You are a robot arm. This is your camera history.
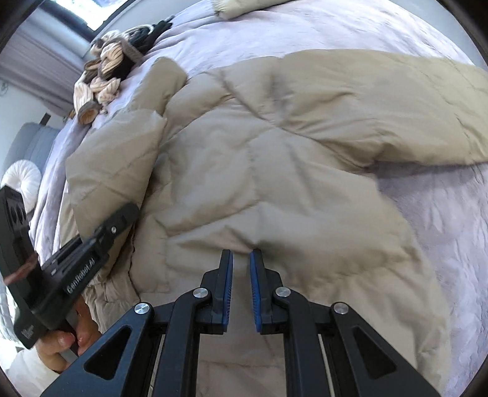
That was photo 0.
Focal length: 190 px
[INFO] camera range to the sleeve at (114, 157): 0.154 m
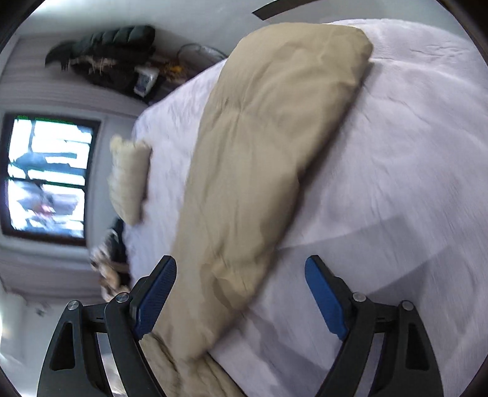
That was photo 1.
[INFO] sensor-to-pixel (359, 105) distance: 0.076 m
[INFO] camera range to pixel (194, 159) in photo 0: 0.178 m
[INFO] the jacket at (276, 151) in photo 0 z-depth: 0.134 m
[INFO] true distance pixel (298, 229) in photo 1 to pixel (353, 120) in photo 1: 0.066 m
